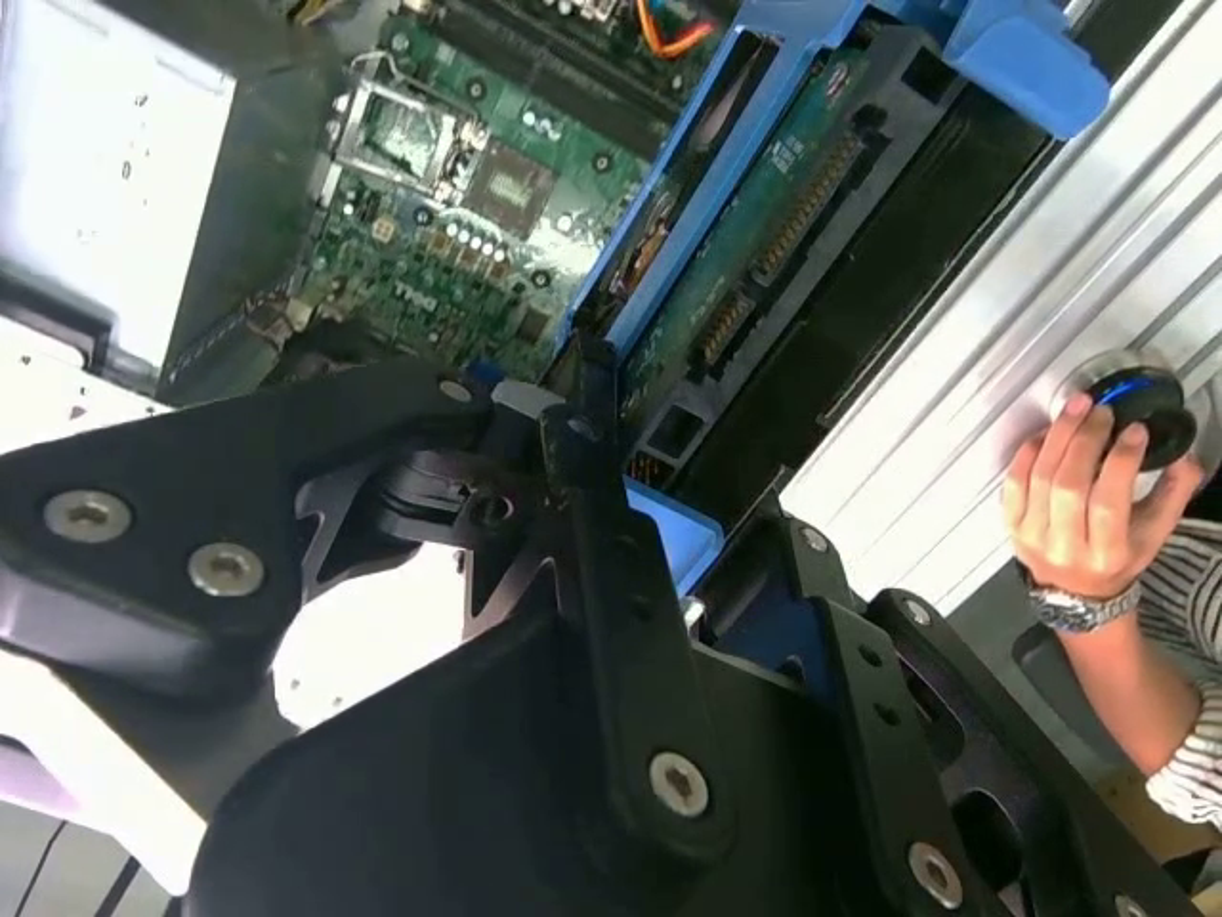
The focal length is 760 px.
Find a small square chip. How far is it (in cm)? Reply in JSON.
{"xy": [510, 186], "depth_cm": 41.6}
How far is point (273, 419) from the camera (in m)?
0.086
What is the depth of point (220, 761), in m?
0.063
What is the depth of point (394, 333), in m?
0.465
